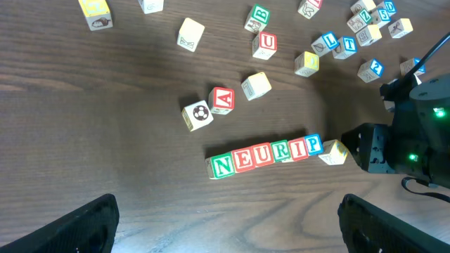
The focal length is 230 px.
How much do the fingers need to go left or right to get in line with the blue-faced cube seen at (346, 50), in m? 0.223 metres right
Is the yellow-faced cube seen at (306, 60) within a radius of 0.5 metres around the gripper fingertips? yes
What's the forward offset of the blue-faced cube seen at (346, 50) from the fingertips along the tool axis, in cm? 37.4 centimetres
